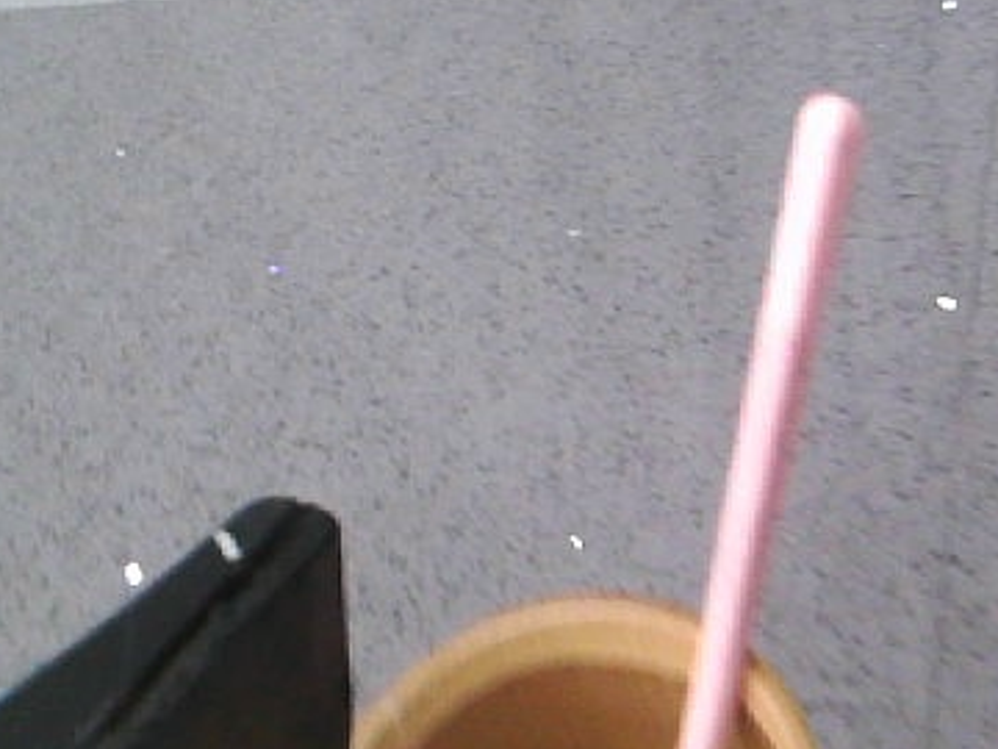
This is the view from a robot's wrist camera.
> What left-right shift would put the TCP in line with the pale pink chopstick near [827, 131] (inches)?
Right 0.6 in
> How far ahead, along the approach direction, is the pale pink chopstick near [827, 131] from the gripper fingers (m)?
0.083 m
